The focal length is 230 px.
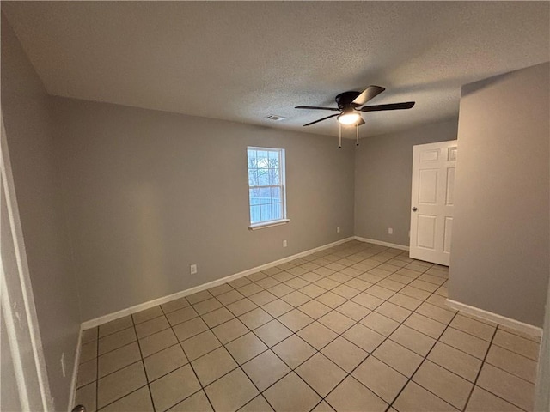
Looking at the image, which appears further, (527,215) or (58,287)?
(527,215)

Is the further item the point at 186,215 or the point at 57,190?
the point at 186,215

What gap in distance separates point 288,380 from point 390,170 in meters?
4.17

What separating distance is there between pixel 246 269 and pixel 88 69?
2876mm

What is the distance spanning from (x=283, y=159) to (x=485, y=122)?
2.56 metres

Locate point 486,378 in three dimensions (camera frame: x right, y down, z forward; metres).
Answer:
(1.54, 1.25, 1.64)

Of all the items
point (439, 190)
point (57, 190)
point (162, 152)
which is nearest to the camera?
point (57, 190)

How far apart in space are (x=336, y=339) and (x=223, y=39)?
252cm

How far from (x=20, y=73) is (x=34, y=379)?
67.9 inches

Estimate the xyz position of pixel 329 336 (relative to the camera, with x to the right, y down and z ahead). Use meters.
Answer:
(0.51, 1.22, 2.12)

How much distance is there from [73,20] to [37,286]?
1.45 metres

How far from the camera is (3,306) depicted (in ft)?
1.37

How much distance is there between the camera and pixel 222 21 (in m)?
1.26

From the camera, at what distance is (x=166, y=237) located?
276 cm

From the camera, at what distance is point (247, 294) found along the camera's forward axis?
293cm

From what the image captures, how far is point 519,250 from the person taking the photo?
81.4 inches

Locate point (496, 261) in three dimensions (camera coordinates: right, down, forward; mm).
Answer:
(2150, 538, 2195)

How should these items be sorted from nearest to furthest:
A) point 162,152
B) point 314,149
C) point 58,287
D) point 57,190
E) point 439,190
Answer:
point 58,287 → point 57,190 → point 162,152 → point 439,190 → point 314,149

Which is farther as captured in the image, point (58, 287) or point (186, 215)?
point (186, 215)

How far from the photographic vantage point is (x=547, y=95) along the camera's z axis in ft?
6.07

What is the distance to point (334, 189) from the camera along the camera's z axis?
479 centimetres

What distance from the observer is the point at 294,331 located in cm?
220

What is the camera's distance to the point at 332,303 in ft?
8.75
